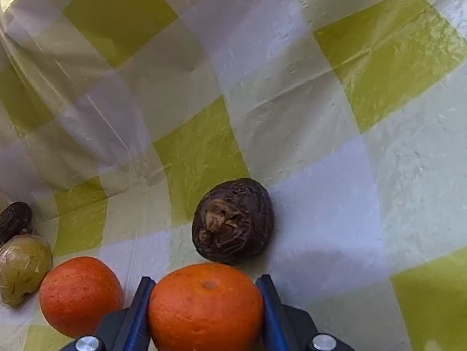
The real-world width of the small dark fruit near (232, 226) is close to 0.036m.
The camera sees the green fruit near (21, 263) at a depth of 0.196m.
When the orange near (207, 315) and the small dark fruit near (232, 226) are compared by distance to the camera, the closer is the orange.
